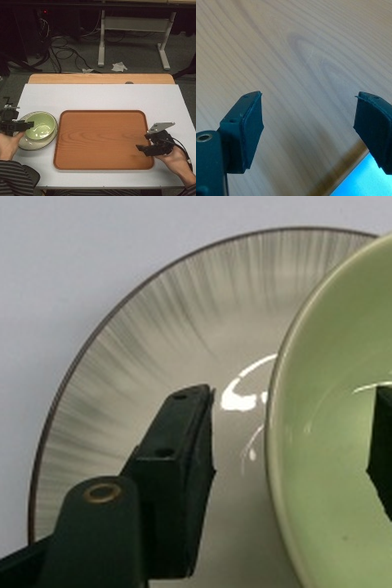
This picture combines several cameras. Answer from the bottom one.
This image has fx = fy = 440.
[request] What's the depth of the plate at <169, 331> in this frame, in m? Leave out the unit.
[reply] 0.150
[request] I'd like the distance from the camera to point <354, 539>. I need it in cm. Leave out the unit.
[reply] 13.3
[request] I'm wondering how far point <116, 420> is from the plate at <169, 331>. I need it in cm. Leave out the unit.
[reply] 3.5
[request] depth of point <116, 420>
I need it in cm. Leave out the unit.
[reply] 14.2
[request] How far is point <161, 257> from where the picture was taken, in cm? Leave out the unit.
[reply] 17.8
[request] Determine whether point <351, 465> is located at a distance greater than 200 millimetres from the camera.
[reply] no
